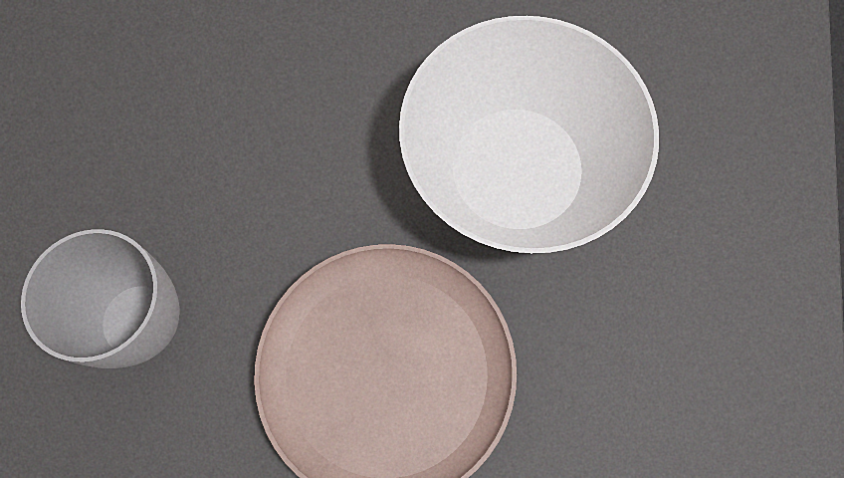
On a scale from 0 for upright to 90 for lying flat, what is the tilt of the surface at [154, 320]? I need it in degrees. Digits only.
0

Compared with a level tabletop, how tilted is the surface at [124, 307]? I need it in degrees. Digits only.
0

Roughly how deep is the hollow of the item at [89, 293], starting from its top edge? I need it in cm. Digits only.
8.1

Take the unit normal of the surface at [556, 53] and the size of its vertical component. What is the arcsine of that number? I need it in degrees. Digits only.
26

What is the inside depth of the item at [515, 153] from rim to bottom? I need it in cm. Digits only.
6.6

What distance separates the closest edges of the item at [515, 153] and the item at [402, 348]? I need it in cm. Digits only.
2.6

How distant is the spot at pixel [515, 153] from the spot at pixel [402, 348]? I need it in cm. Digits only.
16.3

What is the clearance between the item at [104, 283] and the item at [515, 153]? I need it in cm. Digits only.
16.2

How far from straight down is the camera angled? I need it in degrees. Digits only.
17

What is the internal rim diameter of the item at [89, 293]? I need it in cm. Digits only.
7.4

